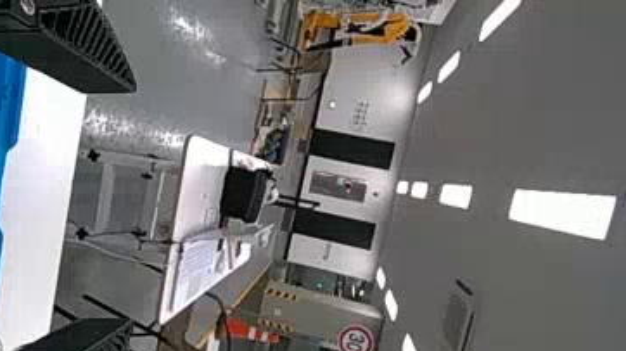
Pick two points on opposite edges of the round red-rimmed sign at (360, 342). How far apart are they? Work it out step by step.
True size ~ 44.0 cm
Opposite edges: (339, 342), (374, 342)
Size in pixels = 374 - 339 = 35 px
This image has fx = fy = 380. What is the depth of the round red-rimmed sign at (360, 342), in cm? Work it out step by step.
Depth = focal length * true size / size in pixels = 380 * 44.0 / 35 = 477.7 cm
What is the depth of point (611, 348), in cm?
198.8
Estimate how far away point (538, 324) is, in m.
2.648
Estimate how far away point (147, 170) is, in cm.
124.7
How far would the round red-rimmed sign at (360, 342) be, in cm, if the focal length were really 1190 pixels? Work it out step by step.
Depth = focal length * true size / size in pixels = 1190 * 44.0 / 35 = 1496.0 cm
